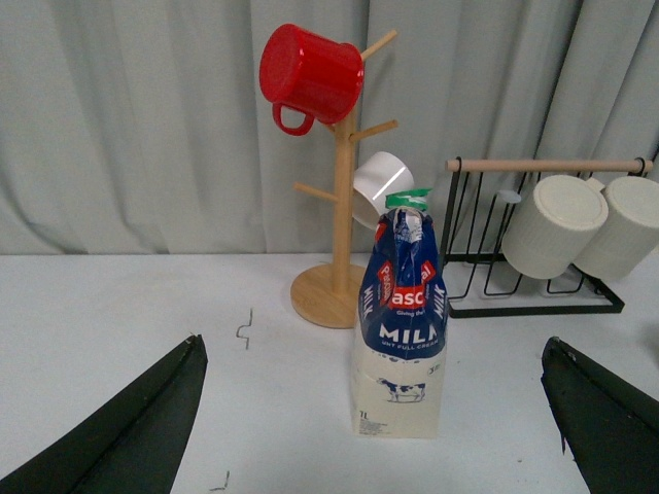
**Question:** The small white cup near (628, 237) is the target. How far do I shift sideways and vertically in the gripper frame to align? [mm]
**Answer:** Right by 301 mm; down by 127 mm.

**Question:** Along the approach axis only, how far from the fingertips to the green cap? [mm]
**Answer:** Around 192 mm.

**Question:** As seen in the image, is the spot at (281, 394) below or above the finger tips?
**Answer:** Below.

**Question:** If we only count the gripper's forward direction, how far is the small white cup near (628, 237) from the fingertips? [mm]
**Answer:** Around 295 mm.

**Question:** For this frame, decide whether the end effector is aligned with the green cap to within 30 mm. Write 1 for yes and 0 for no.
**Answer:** 0

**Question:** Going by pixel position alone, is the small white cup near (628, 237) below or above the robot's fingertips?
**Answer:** Above.

